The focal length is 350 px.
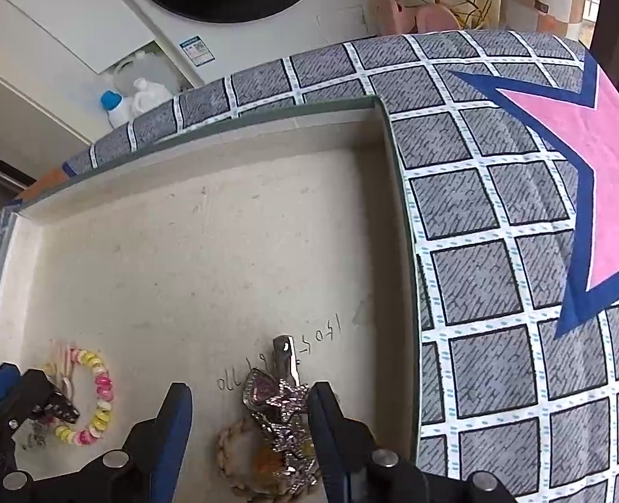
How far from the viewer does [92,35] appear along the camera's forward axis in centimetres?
74.8

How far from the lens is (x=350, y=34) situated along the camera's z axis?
0.94 meters

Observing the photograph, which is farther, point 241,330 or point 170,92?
point 170,92

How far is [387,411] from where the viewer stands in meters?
0.13

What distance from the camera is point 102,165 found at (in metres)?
0.19

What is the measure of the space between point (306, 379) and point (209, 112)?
0.600 ft

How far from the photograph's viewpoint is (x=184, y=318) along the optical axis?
0.552 feet

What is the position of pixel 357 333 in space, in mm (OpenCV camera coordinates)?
(21, 34, 144)

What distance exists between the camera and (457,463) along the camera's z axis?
116 mm

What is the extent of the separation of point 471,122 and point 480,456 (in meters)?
0.16

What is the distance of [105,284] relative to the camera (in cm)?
19.3

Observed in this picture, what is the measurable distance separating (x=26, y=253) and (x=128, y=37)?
0.93 metres

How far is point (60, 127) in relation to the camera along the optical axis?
70.4 centimetres

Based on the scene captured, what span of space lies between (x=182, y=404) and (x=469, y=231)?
140mm

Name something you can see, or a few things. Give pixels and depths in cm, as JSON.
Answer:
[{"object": "sparkly silver star hair clip", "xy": [283, 418], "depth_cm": 12.7}]

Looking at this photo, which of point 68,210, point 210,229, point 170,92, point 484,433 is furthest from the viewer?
point 170,92

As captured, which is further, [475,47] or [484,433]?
[475,47]

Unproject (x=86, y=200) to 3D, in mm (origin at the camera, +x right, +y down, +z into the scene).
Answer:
(-159, -43, 215)
